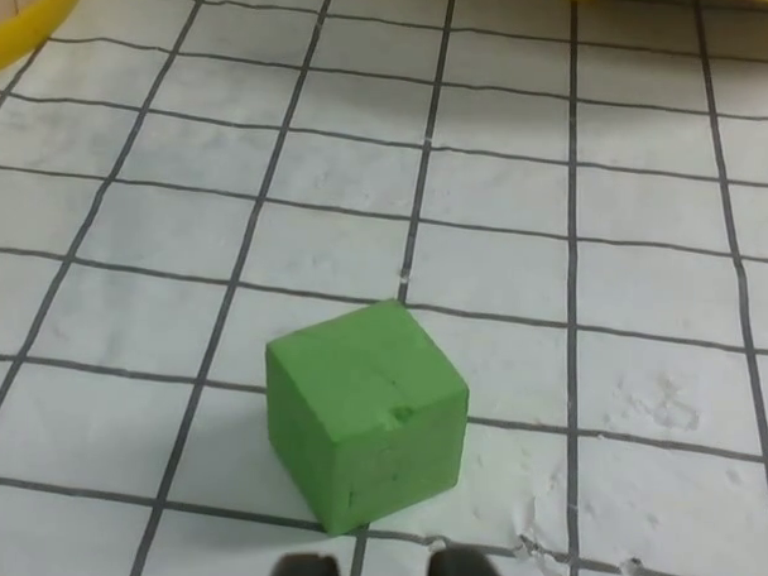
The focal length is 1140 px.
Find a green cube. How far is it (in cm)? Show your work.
Pixel: (363, 380)
Edge pixels: (330, 321), (406, 505)
Size in the image = √((406 - 330)² + (505 - 321)²) = 199 px
True size ≈ 4.7 cm
Depth = focal length × true size / size in the image = 1140 × 4.7 / 199 = 26.9 cm
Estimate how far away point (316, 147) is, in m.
0.38
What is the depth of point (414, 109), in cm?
39.9
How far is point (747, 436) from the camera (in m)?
0.29
